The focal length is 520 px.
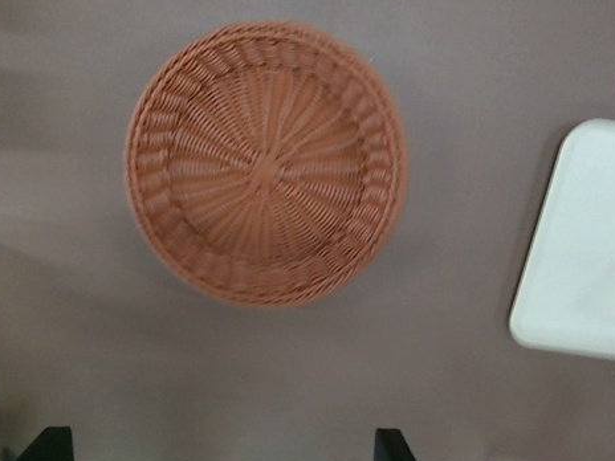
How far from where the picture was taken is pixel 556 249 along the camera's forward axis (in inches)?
24.49

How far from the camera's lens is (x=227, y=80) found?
556mm

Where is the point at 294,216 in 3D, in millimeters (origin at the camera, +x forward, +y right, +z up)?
(592, -16, 15)

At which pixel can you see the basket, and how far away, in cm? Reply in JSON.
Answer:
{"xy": [265, 163], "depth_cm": 57.9}

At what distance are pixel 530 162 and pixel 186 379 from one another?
1.603ft

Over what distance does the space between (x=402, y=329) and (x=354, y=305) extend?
68 mm

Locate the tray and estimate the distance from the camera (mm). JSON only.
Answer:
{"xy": [594, 239], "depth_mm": 621}

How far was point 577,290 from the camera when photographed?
2.082ft

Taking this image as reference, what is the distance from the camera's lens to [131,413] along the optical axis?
0.65 metres

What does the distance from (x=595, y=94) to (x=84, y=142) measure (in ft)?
1.85

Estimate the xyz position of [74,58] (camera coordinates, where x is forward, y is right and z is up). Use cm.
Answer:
(55.8, -25.5, 18.8)

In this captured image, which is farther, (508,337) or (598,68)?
(508,337)

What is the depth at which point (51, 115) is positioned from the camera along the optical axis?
56.9 centimetres

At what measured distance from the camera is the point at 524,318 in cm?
64.0

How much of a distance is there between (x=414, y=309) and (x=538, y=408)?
8.59 inches

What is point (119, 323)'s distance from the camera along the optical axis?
0.63 meters

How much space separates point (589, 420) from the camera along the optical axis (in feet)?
2.22

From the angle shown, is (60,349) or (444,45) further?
(60,349)

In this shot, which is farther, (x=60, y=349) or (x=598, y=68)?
(x=60, y=349)
